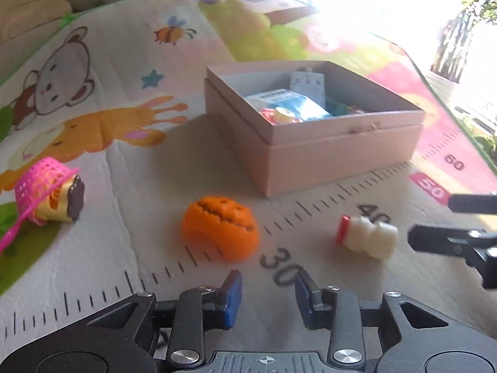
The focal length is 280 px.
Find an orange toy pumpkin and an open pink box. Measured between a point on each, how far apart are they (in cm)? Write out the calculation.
Orange toy pumpkin: at (221, 232), depth ≈ 17.9 cm
Open pink box: at (339, 150), depth ≈ 23.7 cm
Gap across the image ≈ 11.6 cm
Depth gap = 23.7 − 17.9 = 5.8 cm
Distance = √(gap across the image² + depth gap²) = √(11.6² + 5.8²) = 13.0 cm
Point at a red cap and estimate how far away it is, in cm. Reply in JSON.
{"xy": [343, 229], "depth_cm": 19.7}
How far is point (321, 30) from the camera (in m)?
0.48
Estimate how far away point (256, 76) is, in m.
0.35
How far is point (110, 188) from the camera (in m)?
0.24
